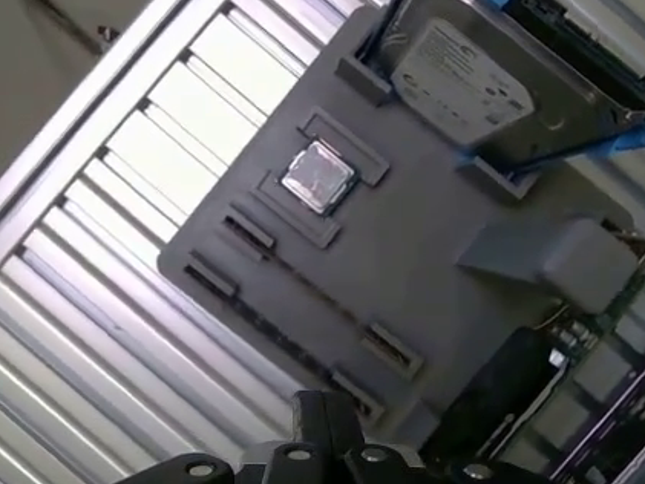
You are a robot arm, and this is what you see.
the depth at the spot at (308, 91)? 36.3 cm.
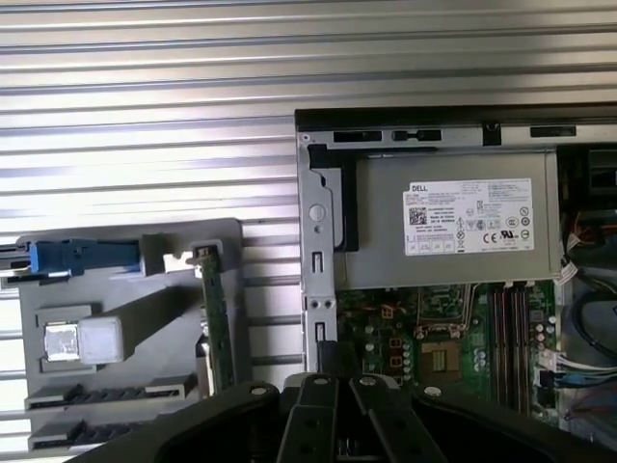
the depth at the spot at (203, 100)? 37.5 cm.
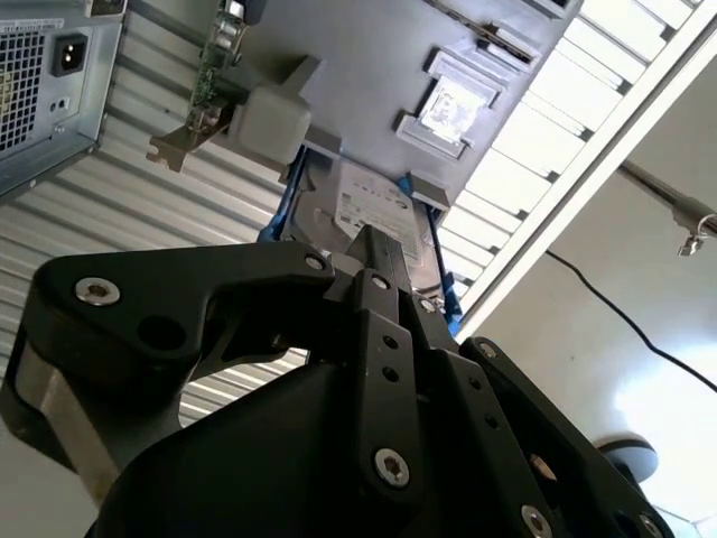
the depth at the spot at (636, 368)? 161.1 cm.
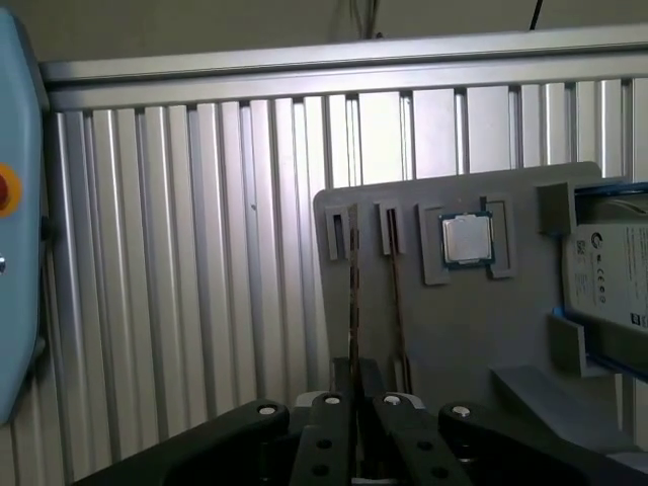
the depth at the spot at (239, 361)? 30.2 cm.
